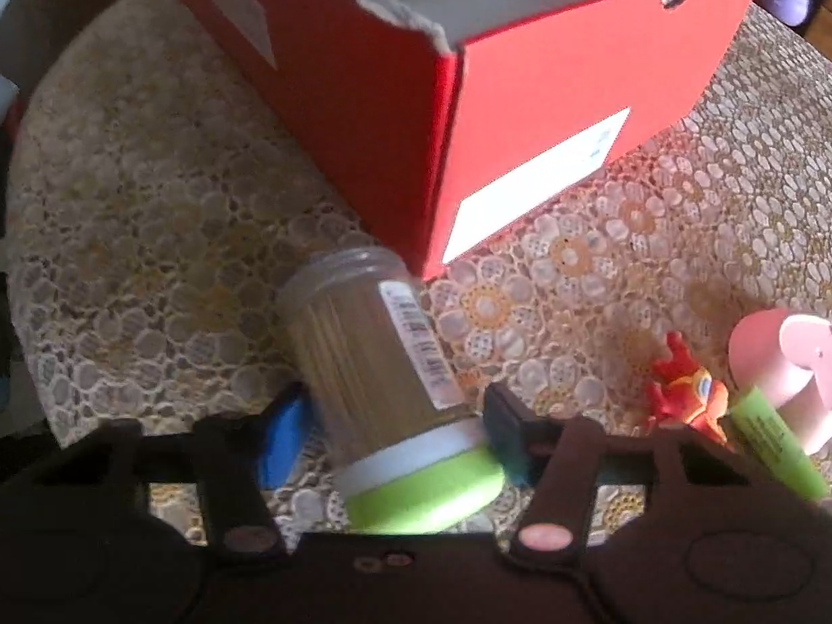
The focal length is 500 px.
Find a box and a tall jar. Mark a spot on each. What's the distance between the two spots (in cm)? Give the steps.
Box: at (562, 16), depth ≈ 10.8 cm
Tall jar: at (408, 448), depth ≈ 10.9 cm
Difference across the image ≈ 11.0 cm
Depth difference = 10.9 - 10.8 = 0.1 cm
Straight-line distance = √(difference across the image² + depth difference²) = √(11.0² + 0.1²) = 11.0 cm
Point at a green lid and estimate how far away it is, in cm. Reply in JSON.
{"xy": [435, 496], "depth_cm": 10.3}
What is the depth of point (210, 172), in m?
0.212
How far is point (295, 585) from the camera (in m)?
0.049
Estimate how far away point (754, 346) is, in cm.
17.1
